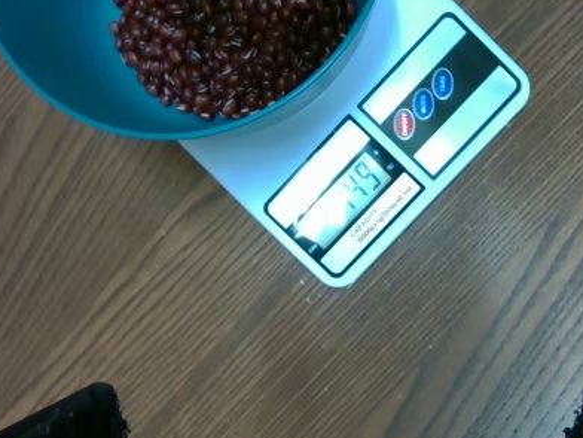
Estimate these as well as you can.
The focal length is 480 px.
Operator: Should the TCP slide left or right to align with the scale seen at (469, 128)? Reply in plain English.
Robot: Confirmed: right.
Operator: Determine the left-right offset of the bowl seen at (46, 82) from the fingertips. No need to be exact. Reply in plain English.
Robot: Estimate: 12 cm to the left.
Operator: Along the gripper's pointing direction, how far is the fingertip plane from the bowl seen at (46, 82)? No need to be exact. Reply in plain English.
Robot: Roughly 13 cm.
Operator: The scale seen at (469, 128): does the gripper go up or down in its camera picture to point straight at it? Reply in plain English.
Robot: It has to go up to point at the scale seen at (469, 128).
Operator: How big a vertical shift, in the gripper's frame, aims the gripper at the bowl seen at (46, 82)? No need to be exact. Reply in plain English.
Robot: 5 cm up in the tool frame.
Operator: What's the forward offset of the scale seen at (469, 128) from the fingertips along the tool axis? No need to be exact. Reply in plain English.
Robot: 18 cm or so.
